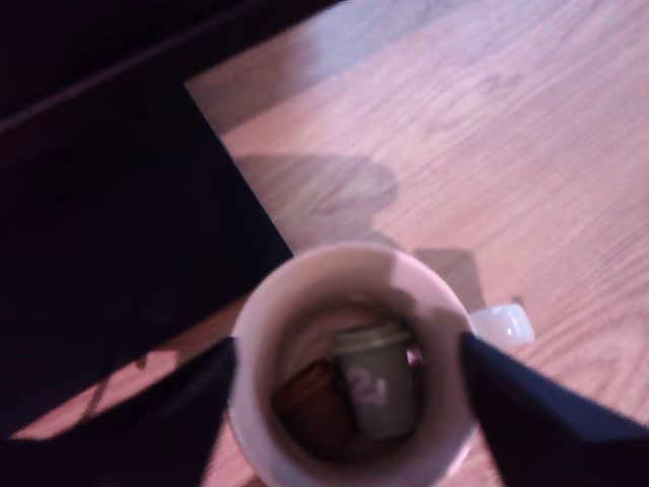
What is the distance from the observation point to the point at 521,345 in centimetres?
16.2

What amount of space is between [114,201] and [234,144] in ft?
0.239

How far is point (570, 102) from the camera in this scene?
271 millimetres

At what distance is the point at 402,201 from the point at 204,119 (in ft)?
0.406

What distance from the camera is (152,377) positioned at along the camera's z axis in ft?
0.736

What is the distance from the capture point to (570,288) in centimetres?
23.4

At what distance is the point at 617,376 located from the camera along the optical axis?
219mm

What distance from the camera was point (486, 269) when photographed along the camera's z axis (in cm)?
23.8

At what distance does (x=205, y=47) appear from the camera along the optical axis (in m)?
0.138

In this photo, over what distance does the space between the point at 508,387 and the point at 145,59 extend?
0.127 metres

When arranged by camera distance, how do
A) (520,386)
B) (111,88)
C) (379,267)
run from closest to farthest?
(520,386) → (111,88) → (379,267)

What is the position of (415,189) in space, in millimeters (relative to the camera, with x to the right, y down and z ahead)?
(51, -30, 255)

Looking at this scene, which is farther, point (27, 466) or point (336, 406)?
point (336, 406)

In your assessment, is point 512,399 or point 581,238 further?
point 581,238

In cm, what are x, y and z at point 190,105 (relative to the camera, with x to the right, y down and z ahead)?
(-7.8, -8.2, 27.2)

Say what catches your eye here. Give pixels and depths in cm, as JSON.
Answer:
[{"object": "brown capsule", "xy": [312, 405], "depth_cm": 17.5}, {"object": "grey-green coffee capsule", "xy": [375, 377], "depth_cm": 17.3}]

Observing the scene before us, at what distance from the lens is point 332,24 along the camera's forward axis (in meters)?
0.294

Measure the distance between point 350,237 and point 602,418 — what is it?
0.170m
